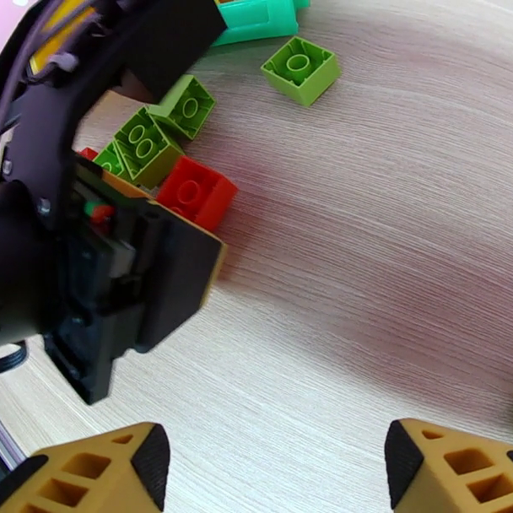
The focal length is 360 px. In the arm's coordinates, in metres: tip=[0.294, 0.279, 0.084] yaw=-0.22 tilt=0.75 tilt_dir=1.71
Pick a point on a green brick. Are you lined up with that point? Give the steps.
Green brick: pixel (301, 70)
Spot straight below the gripper: (327, 399)
Offset right in the picture: about -0.001 m
Offset up in the picture: about 0.170 m
Picture right, in the arm's axes = (cos(yaw), sin(yaw)) = (cos(-0.22), sin(-0.22)) = (0.976, -0.218)
Picture up, in the arm's axes = (-sin(yaw), cos(yaw)) = (0.218, 0.976)
Move = offset right * picture right + offset up * picture up = -0.001 * (0.976, -0.218) + 0.170 * (0.218, 0.976) = (0.036, 0.166) m
Target = tip + move = (0.294, 0.279) + (0.036, 0.166) = (0.330, 0.445) m
Length of the move = sqrt(0.036^2 + 0.166^2) = 0.170 m
Lined up (within 0.02 m)? 0.170 >= 0.02, so no
